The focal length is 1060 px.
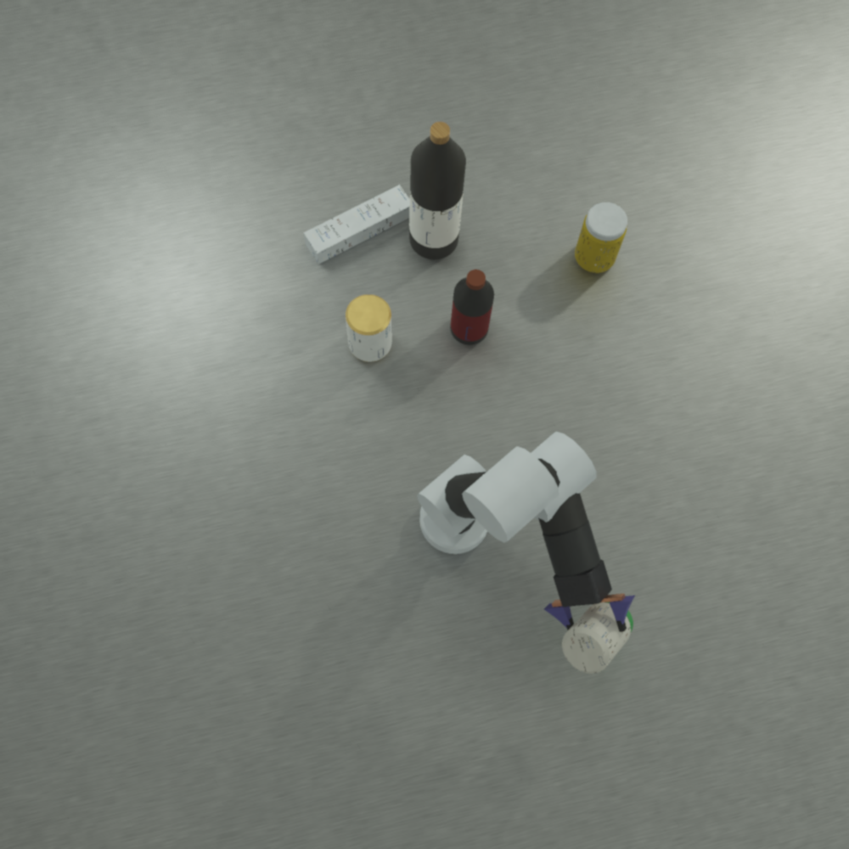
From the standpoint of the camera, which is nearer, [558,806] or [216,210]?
[558,806]

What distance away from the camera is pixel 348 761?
1565 mm

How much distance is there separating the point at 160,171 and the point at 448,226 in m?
0.556

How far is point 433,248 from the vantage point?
183.7cm

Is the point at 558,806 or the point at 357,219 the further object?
the point at 357,219

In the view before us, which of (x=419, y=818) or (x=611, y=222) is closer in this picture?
(x=419, y=818)

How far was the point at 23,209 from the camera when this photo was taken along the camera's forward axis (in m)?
1.891

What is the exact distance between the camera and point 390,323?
1715mm

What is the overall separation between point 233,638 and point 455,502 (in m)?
0.424

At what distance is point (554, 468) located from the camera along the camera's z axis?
4.581 ft

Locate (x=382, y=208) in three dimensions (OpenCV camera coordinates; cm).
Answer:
(-7.4, -38.0, 186.4)

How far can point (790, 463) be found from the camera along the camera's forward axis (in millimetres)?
1749

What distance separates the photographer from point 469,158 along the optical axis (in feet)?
6.401

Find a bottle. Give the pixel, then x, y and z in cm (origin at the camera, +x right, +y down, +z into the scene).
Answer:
[471, 308], at (7.5, -18.5, 169.6)

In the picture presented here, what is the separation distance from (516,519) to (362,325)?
0.514 meters

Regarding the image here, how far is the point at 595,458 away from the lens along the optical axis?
1745 millimetres

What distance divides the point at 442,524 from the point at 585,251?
1.867ft

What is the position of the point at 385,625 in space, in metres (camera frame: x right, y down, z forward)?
(-0.061, 0.310, 1.638)
